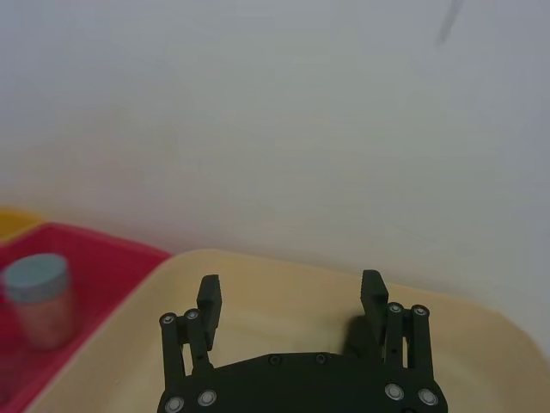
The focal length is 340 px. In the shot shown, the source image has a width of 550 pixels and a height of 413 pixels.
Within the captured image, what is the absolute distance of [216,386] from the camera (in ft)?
0.34

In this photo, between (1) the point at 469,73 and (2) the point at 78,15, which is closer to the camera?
(1) the point at 469,73

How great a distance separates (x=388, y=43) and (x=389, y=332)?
0.27 metres

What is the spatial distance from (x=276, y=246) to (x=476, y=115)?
25.3cm

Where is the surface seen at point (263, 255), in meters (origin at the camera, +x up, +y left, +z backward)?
(-0.062, 0.015, -0.429)

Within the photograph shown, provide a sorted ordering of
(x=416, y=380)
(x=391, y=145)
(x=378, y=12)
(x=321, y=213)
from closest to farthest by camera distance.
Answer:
(x=416, y=380) < (x=378, y=12) < (x=391, y=145) < (x=321, y=213)

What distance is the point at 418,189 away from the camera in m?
0.35

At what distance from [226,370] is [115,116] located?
38.1cm

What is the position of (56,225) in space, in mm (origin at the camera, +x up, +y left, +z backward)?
(-24, 266, -408)

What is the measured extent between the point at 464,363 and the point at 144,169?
1.406 feet

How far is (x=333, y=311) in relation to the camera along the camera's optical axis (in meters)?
0.38

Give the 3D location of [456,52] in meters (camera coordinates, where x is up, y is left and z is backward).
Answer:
(0.137, -0.162, -0.300)

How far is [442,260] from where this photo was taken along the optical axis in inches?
14.81

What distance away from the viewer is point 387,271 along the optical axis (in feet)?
1.30

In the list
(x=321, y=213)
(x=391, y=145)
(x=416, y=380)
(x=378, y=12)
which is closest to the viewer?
(x=416, y=380)

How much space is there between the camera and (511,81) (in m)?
0.30

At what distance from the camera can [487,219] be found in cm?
34.9

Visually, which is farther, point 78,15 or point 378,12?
point 78,15

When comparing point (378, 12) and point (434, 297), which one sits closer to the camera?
point (378, 12)

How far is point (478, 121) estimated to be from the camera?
1.038ft

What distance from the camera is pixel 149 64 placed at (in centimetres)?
37.1

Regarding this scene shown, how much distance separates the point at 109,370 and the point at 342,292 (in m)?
0.24

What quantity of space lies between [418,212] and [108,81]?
0.38 metres
